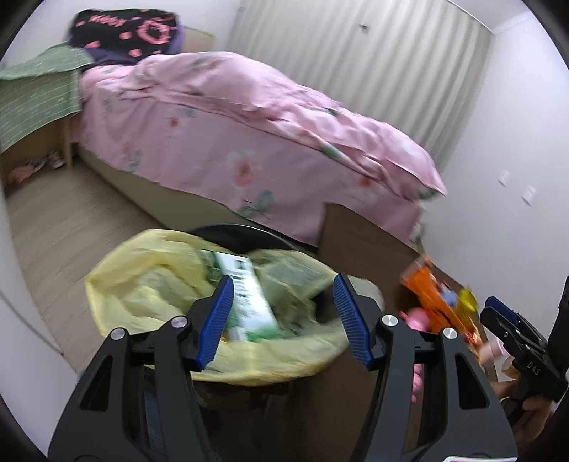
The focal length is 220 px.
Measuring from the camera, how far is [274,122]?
488 mm

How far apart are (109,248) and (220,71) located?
769mm

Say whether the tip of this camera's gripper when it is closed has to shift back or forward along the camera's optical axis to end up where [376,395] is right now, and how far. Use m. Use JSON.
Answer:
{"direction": "back", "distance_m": 0.087}

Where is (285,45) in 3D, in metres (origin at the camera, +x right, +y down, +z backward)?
(0.040, -1.956, -1.754)

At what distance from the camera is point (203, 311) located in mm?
83

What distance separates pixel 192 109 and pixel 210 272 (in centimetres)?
52.5

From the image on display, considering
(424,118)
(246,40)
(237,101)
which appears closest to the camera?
(237,101)

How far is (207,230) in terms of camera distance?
11.51 inches

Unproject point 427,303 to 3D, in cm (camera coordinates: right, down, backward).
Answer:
(18.9, 10.0, -22.5)

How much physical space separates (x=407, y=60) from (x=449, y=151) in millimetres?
1028

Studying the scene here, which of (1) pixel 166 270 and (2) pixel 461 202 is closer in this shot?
(1) pixel 166 270

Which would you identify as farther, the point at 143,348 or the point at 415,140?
the point at 415,140

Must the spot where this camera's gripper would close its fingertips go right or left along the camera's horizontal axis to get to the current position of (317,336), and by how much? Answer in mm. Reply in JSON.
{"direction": "right", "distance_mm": 34}

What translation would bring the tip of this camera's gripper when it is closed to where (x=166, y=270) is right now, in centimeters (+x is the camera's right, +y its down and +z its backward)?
(-12.3, 1.2, -7.7)

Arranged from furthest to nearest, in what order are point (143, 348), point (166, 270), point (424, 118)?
point (424, 118), point (166, 270), point (143, 348)

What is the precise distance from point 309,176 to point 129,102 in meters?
0.77

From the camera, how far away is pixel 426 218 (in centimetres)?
171.3

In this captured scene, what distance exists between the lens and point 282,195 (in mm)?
571

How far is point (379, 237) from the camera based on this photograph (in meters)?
0.42

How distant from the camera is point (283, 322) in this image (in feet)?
0.83

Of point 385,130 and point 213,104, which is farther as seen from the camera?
point 213,104

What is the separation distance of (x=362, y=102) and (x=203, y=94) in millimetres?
1899

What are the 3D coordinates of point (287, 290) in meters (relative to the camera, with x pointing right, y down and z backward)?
(0.006, 0.081, -0.270)

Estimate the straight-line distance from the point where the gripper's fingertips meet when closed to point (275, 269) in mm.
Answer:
162

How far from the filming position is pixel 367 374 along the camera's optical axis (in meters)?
0.17

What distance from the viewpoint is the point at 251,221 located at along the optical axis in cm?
64.3

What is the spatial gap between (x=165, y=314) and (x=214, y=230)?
150 millimetres
